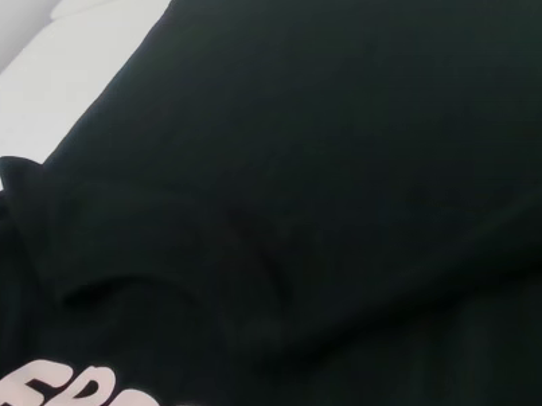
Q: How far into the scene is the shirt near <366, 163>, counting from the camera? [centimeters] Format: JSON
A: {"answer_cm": 40.3}
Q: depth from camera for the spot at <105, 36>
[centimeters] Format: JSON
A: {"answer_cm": 81.0}
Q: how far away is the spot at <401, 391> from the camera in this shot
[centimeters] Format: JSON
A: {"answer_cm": 29.0}
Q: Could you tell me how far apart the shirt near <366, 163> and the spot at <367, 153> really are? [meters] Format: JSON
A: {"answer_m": 0.007}
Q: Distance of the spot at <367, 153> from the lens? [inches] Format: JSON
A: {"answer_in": 16.0}
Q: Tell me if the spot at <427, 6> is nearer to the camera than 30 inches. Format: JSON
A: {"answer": true}
